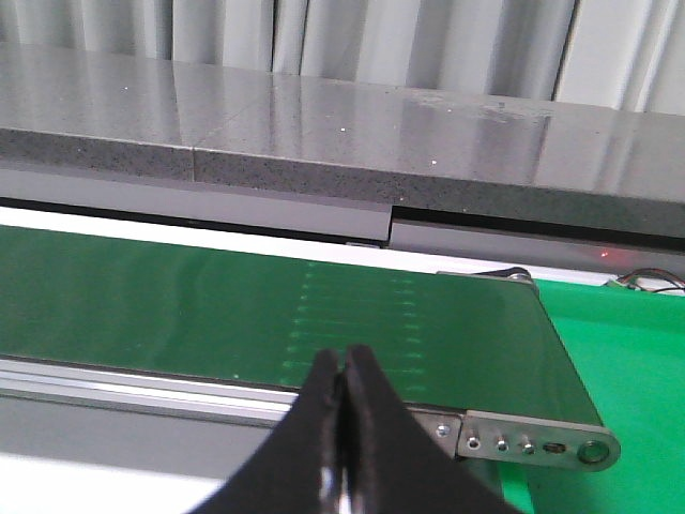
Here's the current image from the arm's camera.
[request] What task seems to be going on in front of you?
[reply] You seem to be positioned over an empty green conveyor, perhaps waiting to handle an item.
[request] Of the spot at (503,391) and the spot at (454,75), which lies nearer to the camera?
[reply] The spot at (503,391).
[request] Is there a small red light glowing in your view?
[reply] Yes, on the right.
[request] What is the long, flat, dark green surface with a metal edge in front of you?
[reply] It looks like a conveyor belt.
[request] depth from camera for the spot at (292,236)
[reply] 61.0 centimeters.
[request] checking depth order, the spot at (171,49) or the green belt at (268,311) nearer the camera?
[reply] The green belt at (268,311).
[request] What's the as-the-crow-flies distance from the green belt at (268,311) to the spot at (171,49)?
[reply] 94.2 centimeters.
